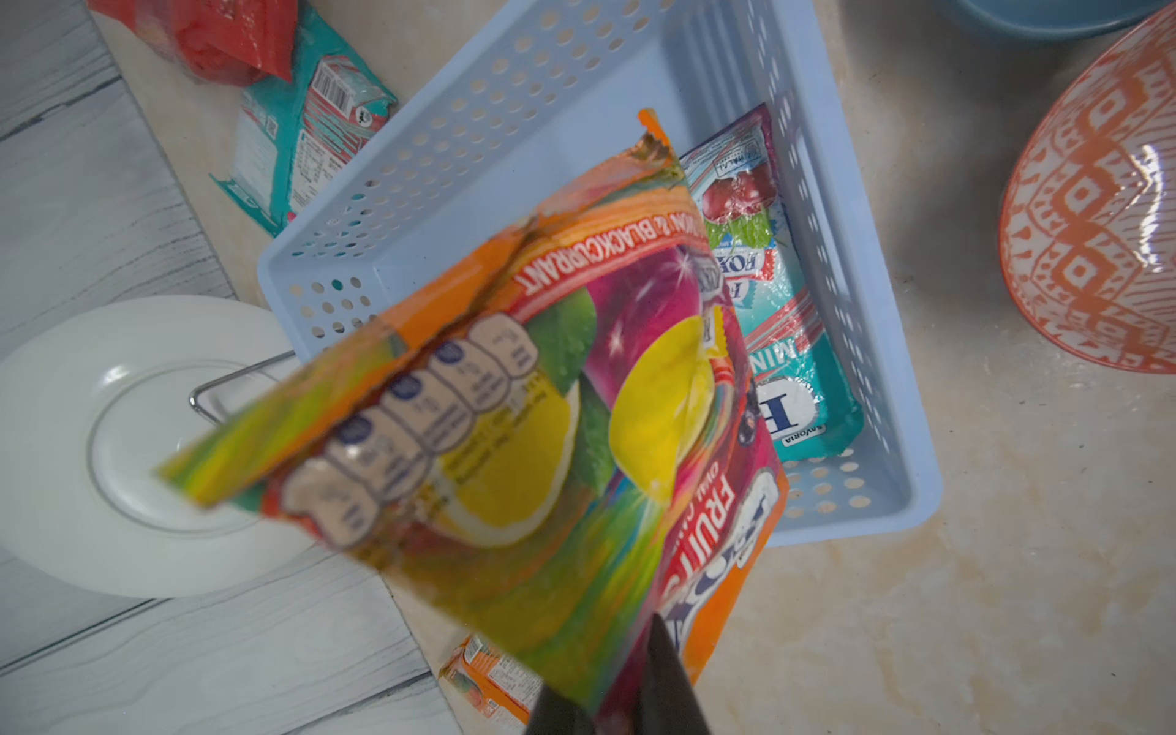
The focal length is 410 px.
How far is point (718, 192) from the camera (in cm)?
19.4
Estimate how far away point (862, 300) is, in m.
0.155
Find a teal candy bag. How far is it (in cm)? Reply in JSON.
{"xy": [810, 409], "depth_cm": 20.7}
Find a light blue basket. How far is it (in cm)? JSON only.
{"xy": [533, 103], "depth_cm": 22.6}
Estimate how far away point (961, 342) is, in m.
0.214
